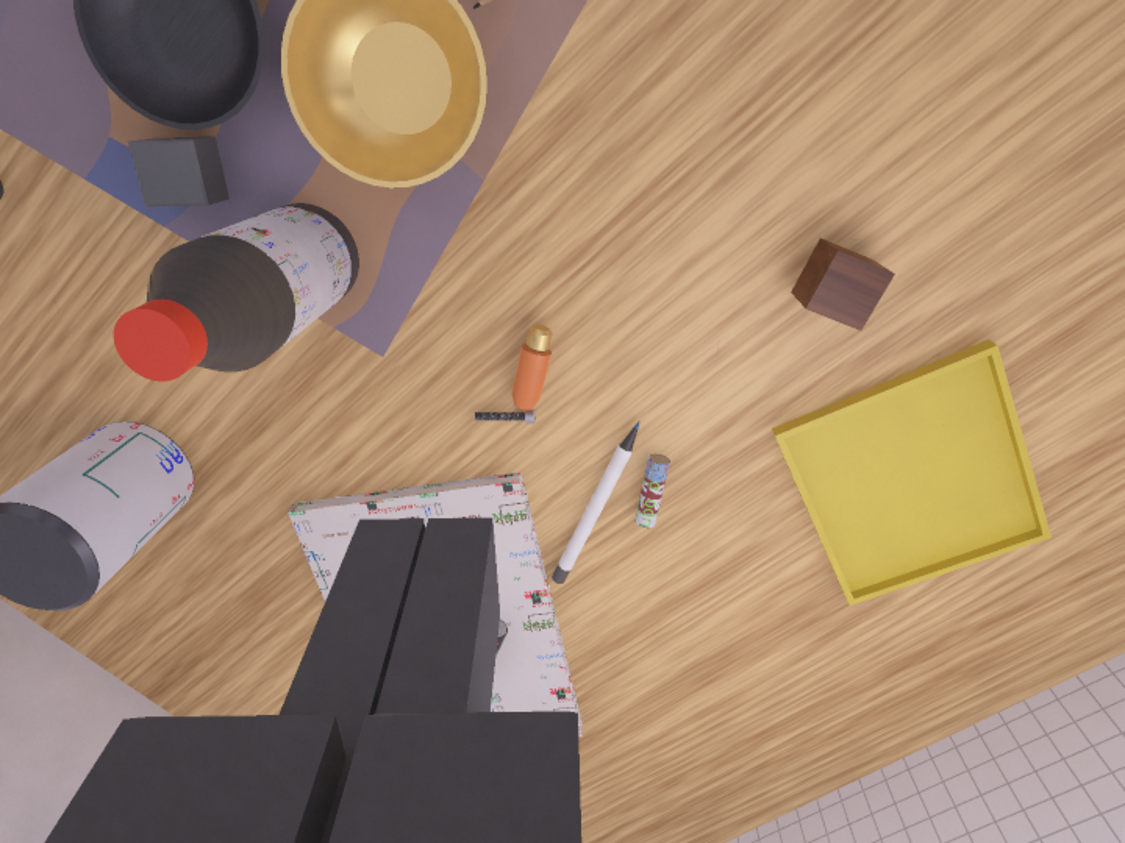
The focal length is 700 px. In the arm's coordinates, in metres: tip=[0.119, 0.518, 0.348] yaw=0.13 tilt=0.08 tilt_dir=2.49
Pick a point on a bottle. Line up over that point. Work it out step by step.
Bottle: at (238, 294)
Where the gripper would land: (560, 208)
Error right in the image: about -0.130 m
Error up in the image: about -0.015 m
Image right, in the arm's axes = (cos(yaw), sin(yaw)) = (cos(0.13), sin(0.13)) = (0.992, 0.130)
Image up, in the arm's axes = (-sin(yaw), cos(yaw)) = (-0.130, 0.992)
Move = error right * image right + error up * image up = -0.130 * (0.992, 0.130) + (-0.015) * (-0.130, 0.992) = (-0.127, -0.032) m
New position = tip + move = (0.119, 0.518) + (-0.127, -0.032) = (-0.008, 0.486) m
Distance to move = sqrt((-0.127)^2 + (-0.032)^2) = 0.131 m
Already lined up (within 0.02 m)? 0.131 >= 0.02, so no
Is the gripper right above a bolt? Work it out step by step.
Bolt: at (507, 416)
Where the gripper would land: (560, 208)
Error right in the image: about -0.036 m
Error up in the image: about -0.127 m
Image right, in the arm's axes = (cos(yaw), sin(yaw)) = (cos(0.13), sin(0.13)) = (0.992, 0.130)
Image up, in the arm's axes = (-sin(yaw), cos(yaw)) = (-0.130, 0.992)
Move = error right * image right + error up * image up = -0.036 * (0.992, 0.130) + (-0.127) * (-0.130, 0.992) = (-0.019, -0.131) m
New position = tip + move = (0.119, 0.518) + (-0.019, -0.131) = (0.100, 0.387) m
Distance to move = sqrt((-0.019)^2 + (-0.131)^2) = 0.132 m
Lined up (within 0.02 m)? 0.132 >= 0.02, so no
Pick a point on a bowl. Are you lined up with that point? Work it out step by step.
Bowl: at (385, 85)
Where the gripper would land: (560, 208)
Error right in the image: about -0.091 m
Error up in the image: about 0.064 m
Image right, in the arm's axes = (cos(yaw), sin(yaw)) = (cos(0.13), sin(0.13)) = (0.992, 0.130)
Image up, in the arm's axes = (-sin(yaw), cos(yaw)) = (-0.130, 0.992)
Move = error right * image right + error up * image up = -0.091 * (0.992, 0.130) + 0.064 * (-0.130, 0.992) = (-0.099, 0.052) m
New position = tip + move = (0.119, 0.518) + (-0.099, 0.052) = (0.020, 0.570) m
Distance to move = sqrt((-0.099)^2 + 0.052^2) = 0.112 m
Lined up (within 0.02 m)? 0.112 >= 0.02, so no
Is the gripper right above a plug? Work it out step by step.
Plug: at (532, 367)
Where the gripper would land: (560, 208)
Error right in the image: about -0.018 m
Error up in the image: about -0.089 m
Image right, in the arm's axes = (cos(yaw), sin(yaw)) = (cos(0.13), sin(0.13)) = (0.992, 0.130)
Image up, in the arm's axes = (-sin(yaw), cos(yaw)) = (-0.130, 0.992)
Move = error right * image right + error up * image up = -0.018 * (0.992, 0.130) + (-0.089) * (-0.130, 0.992) = (-0.006, -0.091) m
New position = tip + move = (0.119, 0.518) + (-0.006, -0.091) = (0.113, 0.427) m
Distance to move = sqrt((-0.006)^2 + (-0.091)^2) = 0.091 m
Lined up (within 0.02 m)? 0.091 >= 0.02, so no
